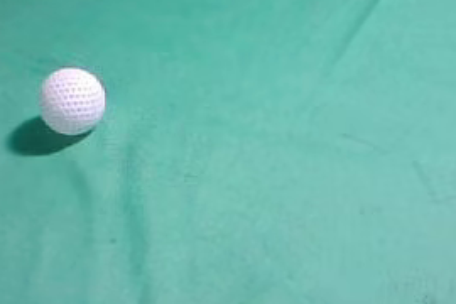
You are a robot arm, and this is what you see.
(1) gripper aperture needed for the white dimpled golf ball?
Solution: roughly 3.9 cm
